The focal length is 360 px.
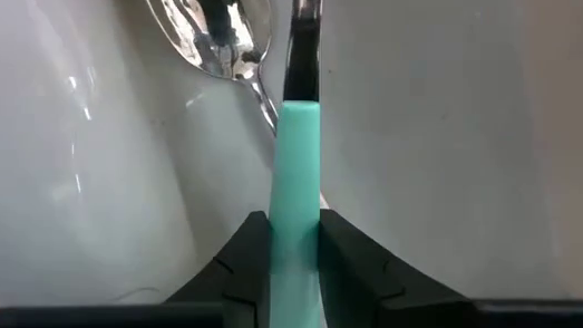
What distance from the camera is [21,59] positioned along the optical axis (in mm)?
119

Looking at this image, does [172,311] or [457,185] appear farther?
[457,185]

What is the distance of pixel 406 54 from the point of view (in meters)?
0.123

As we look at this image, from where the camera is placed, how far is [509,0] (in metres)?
0.122

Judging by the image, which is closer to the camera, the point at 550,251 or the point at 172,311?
the point at 172,311

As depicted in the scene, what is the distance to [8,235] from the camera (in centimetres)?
12.3

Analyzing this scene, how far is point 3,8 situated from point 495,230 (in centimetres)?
18.7

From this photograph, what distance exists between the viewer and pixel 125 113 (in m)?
0.121

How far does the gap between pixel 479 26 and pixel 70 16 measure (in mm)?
136

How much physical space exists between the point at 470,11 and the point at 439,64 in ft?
0.062

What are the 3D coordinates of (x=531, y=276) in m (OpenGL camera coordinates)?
(0.085, -0.040, -0.135)

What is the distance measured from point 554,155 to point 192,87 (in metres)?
0.125

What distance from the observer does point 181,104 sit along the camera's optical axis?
0.121m

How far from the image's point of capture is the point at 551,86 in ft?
0.413

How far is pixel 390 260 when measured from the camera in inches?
2.95

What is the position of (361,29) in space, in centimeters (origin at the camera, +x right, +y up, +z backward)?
(2.3, 4.4, -12.2)

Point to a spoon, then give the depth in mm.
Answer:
[207,21], 113 mm
